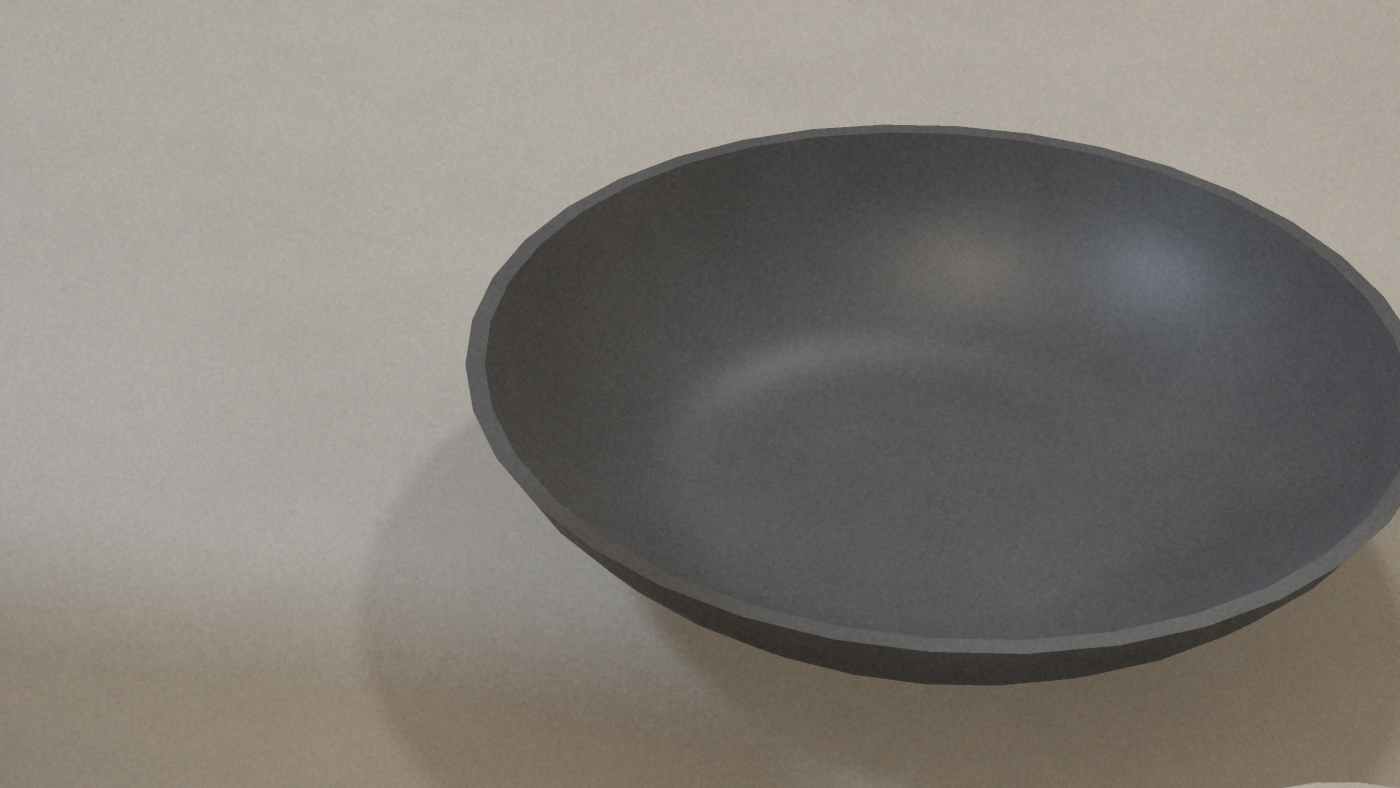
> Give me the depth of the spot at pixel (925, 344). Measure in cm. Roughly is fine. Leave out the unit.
49
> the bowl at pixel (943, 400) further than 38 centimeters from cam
yes
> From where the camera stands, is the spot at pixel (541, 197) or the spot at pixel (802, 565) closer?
spot at pixel (802, 565)
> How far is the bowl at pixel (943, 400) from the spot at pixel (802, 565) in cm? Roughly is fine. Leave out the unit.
5
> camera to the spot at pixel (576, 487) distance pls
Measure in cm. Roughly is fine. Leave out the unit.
44
